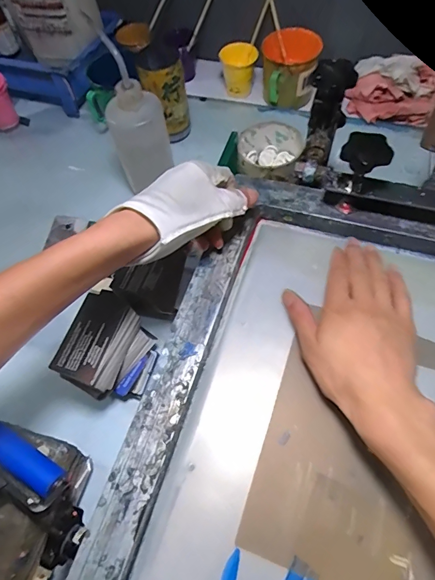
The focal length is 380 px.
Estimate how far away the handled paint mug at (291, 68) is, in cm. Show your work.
Edge pixels: (291, 26), (291, 109)
True size ≈ 14.1 cm
Apparent size = 109 − 26 = 83 px
Distance from the camera = focal length × true size ÷ apparent size = 380 × 14.1 ÷ 83 = 64.6 cm
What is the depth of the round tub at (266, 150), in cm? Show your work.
Edge pixels: (237, 147), (304, 147)
True size ≈ 8.6 cm
Apparent size = 304 − 237 = 67 px
Distance from the camera = focal length × true size ÷ apparent size = 380 × 8.6 ÷ 67 = 48.8 cm
